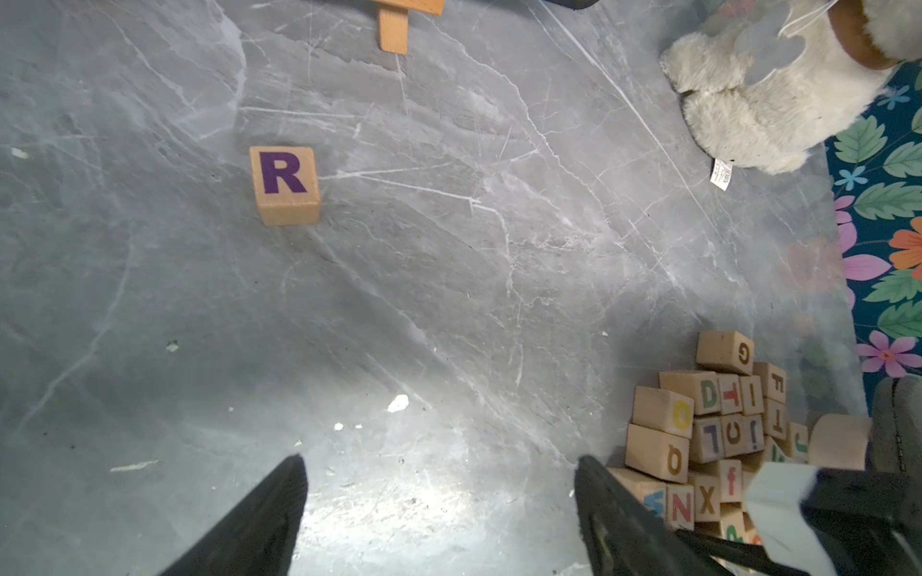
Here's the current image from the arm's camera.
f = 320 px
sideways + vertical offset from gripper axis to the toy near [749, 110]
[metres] The in-plane displacement from the gripper axis to the toy near [749, 110] amounts to 0.285 m to the right and 0.093 m up.
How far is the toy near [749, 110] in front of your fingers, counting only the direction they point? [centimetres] About 27.8 cm, forward only.
